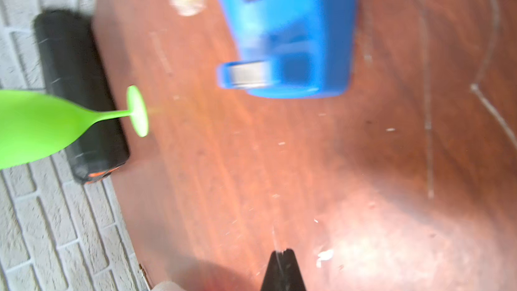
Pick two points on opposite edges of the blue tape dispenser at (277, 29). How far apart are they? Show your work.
Real span: about 5.8 cm
Edge pixels: (229, 29), (354, 29)
Span in the image = 354 - 229 = 125 px
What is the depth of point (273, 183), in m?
0.153
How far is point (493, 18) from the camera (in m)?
0.065
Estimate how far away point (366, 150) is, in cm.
10.2
